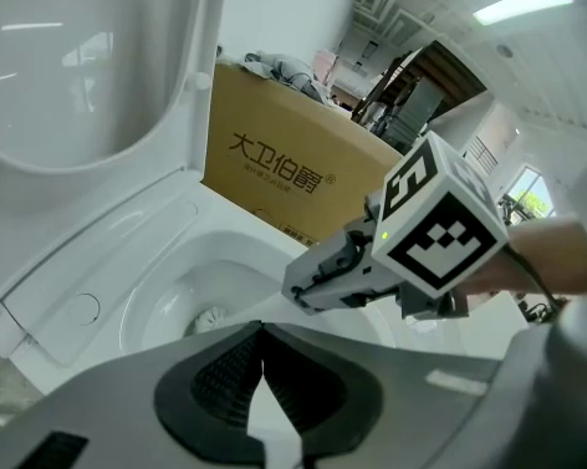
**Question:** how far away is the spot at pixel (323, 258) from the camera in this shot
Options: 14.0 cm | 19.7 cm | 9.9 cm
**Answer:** 19.7 cm

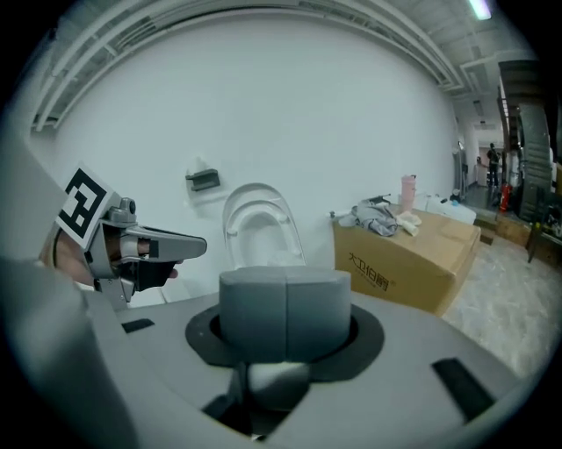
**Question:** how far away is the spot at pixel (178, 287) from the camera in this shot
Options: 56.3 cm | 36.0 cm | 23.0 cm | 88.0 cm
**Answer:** 88.0 cm

